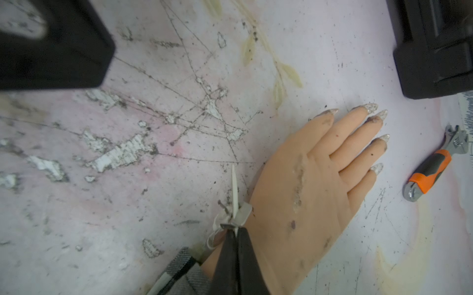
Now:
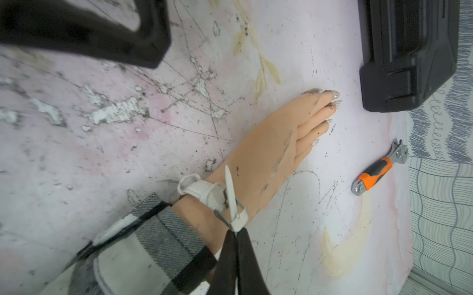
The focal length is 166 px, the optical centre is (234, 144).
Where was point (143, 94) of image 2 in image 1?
[149, 128]
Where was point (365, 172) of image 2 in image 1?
[417, 171]
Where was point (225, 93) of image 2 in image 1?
[239, 110]
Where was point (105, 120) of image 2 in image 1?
[110, 166]
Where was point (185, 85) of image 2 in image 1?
[193, 110]
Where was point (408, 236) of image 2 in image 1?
out of view
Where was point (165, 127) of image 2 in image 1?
[177, 162]
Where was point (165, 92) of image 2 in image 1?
[172, 122]
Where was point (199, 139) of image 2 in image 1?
[217, 167]
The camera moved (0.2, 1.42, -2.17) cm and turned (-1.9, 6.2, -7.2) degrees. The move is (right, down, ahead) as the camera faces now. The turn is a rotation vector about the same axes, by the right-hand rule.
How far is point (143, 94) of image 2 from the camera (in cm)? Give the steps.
Same point in image 1: (149, 128)
Lens distortion: small
Corrected for the turn = (149, 128) rotated by (1.9, -6.2, 7.2) degrees = (128, 109)
Disparity in x = 128 - 143 = -15 px
Pixels from centre = 128 - 234 = -106 px
Depth = (focal length * move right - pixels from centre * move ahead) / disparity = (166 * 0.2 - (-106) * (-2.17)) / (-15) = (33.2 - 230.02) / (-15) = -196.82 / (-15) = 13.1 cm
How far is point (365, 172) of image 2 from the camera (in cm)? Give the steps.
Same point in image 1: (417, 171)
Lens distortion: small
Corrected for the turn = (417, 171) rotated by (1.9, -6.2, 7.2) degrees = (377, 182)
Disparity in x = 377 - 365 = 12 px
Pixels from centre = 377 - 234 = 143 px
Depth = (focal length * move right - pixels from centre * move ahead) / disparity = (166 * 0.2 - 143 * (-2.17)) / 12 = (33.2 - (-310.31)) / 12 = 343.51 / 12 = 28.6 cm
